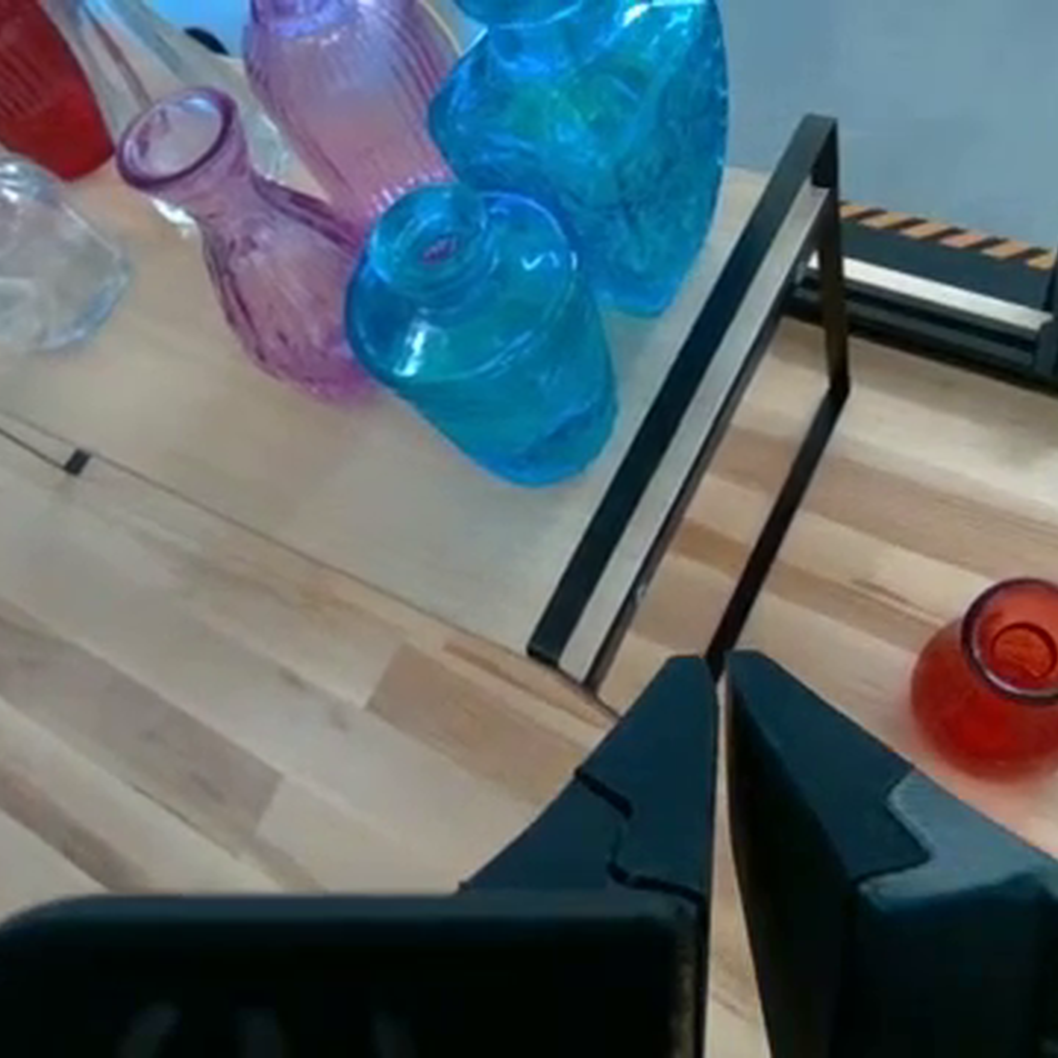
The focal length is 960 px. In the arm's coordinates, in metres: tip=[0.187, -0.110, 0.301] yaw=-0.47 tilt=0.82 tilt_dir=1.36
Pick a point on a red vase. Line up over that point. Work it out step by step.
Red vase: pixel (1012, 671)
Where the gripper would land: (856, 887)
Error right in the picture ≈ 0.062 m
Error up in the picture ≈ 0.063 m
Picture right, in the arm's axes = (cos(yaw), sin(yaw)) = (cos(-0.47), sin(-0.47)) = (0.892, -0.453)
Picture up, in the arm's axes = (-sin(yaw), cos(yaw)) = (0.453, 0.892)
Move = error right × picture right + error up × picture up = 0.062 × (0.892, -0.453) + 0.063 × (0.453, 0.892) = (0.084, 0.028) m
Target = tip + move = (0.187, -0.110) + (0.084, 0.028) = (0.271, -0.082) m
Distance to move = √(0.084² + 0.028²) = 0.089 m
Already lined up (within 0.02 m)? 0.089 ≥ 0.02, so no
